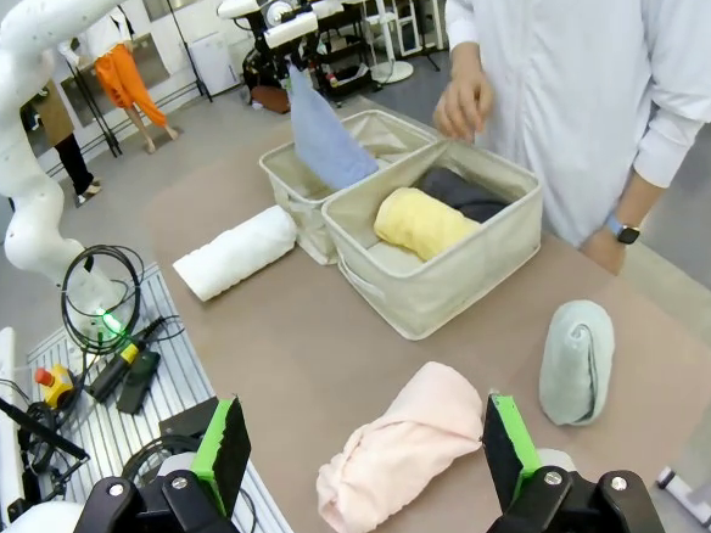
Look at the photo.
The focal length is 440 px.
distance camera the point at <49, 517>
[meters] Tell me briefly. Around 0.28 m.
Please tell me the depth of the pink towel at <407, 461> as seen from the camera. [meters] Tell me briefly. I'd estimate 0.43 m.
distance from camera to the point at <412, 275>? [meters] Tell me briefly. Roughly 0.53 m.
